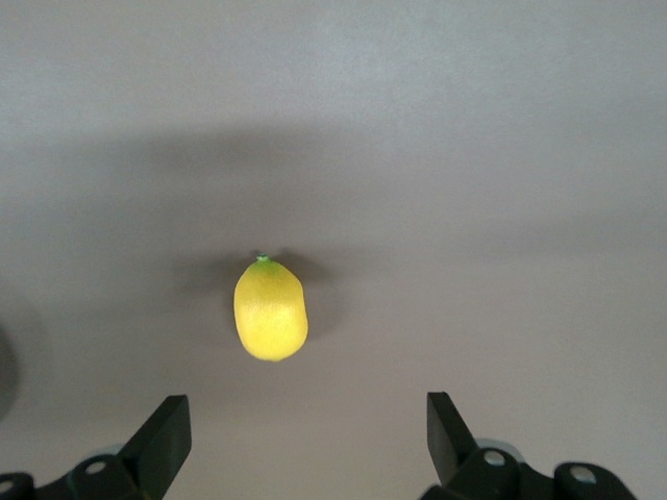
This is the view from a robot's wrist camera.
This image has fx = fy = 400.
What is the depth value of the yellow lemon at (272, 310) (metres)? Return JSON. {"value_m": 0.314}
Tell me the distance from the camera to pixel (152, 25). Use metres. Return JSON. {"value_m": 0.295}
How far does the camera sit from pixel (623, 201) (metres)? Return JSON. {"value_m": 0.358}
Quick one: depth of pixel (11, 170) (metres)? Return JSON. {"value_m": 0.324}
Let me know the depth of pixel (83, 163). Use metres. Return JSON. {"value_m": 0.325}
